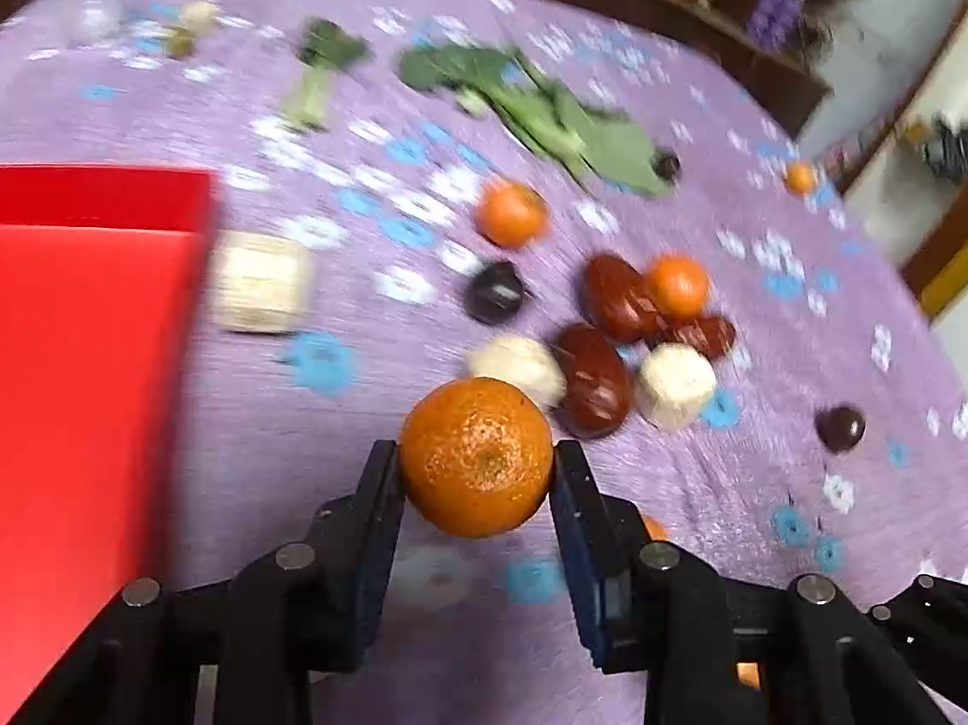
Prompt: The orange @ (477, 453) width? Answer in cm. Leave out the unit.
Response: 3.4

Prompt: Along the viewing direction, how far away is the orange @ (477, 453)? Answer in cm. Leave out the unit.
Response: 10.7

